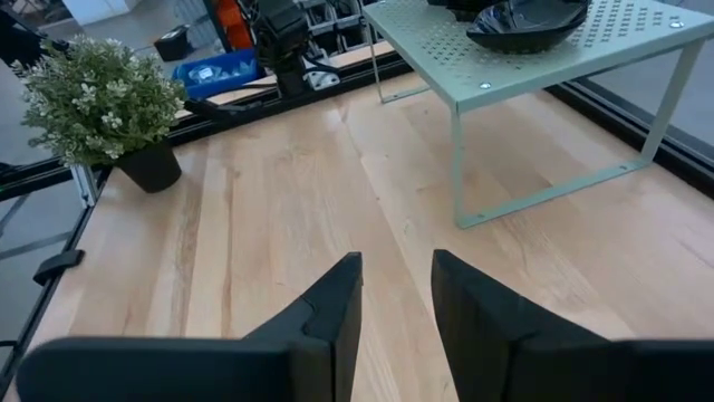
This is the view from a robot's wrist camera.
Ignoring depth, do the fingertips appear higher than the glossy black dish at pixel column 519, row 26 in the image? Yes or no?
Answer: no
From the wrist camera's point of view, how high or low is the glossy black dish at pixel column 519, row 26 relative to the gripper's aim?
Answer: up: 0.091 m
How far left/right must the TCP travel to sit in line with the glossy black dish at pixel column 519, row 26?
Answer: right: 0.129 m
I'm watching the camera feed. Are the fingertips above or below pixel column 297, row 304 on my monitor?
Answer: above
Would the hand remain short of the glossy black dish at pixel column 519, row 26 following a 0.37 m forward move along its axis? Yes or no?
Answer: no
